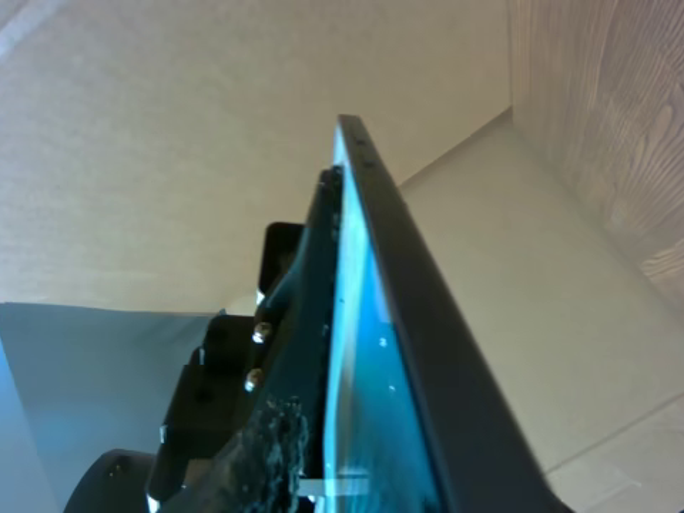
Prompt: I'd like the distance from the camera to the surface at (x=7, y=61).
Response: around 37.9cm

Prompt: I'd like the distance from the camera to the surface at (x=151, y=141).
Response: around 52.6cm

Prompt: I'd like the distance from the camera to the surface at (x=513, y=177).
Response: around 93.1cm

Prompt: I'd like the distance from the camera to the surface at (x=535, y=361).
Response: around 88.0cm

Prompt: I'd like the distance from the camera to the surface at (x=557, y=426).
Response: around 85.3cm

